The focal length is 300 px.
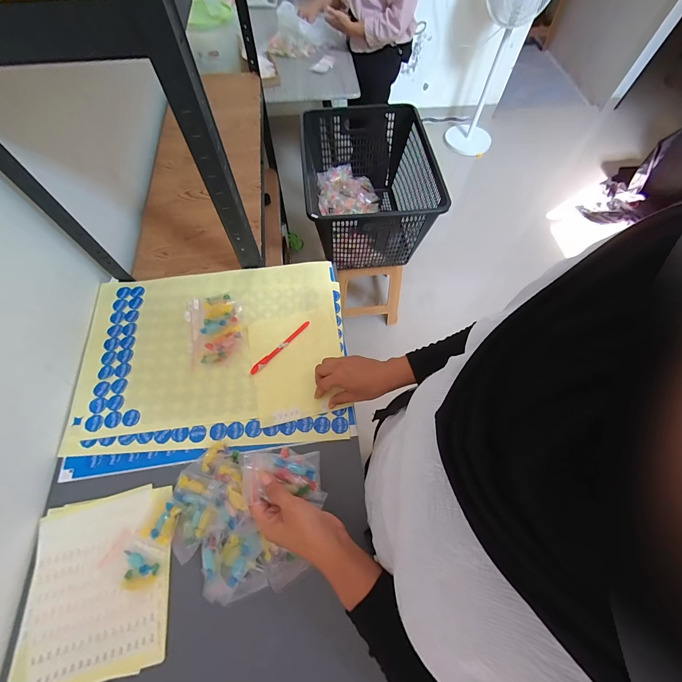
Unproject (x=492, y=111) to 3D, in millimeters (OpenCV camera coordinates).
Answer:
(1020, -1543, 2050)

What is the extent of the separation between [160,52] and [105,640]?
0.700 meters

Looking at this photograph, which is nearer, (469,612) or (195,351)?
(469,612)

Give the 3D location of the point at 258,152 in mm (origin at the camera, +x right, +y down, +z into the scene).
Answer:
(-222, -509, 825)

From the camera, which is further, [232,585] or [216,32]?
[216,32]

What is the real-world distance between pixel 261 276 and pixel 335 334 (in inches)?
7.86

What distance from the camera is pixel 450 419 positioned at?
234 millimetres

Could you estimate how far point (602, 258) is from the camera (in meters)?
0.215

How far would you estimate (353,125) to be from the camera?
3.508 ft

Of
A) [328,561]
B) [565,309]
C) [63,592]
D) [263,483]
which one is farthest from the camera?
[63,592]

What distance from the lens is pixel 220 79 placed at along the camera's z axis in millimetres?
959

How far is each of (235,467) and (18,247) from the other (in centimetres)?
47.6

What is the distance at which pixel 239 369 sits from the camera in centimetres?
55.2

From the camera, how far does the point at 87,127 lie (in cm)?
57.1

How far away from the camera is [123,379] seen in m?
0.538

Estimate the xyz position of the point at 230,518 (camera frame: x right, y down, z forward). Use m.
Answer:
(-0.157, 0.253, 0.435)

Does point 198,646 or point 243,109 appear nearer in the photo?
point 198,646

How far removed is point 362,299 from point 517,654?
4.745 feet

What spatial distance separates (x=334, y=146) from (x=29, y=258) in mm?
963

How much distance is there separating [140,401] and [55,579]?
0.822 ft

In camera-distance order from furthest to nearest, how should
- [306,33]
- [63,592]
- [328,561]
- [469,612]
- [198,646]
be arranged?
1. [306,33]
2. [198,646]
3. [63,592]
4. [328,561]
5. [469,612]

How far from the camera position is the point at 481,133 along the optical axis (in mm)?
1905

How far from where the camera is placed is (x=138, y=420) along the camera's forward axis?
0.510 meters
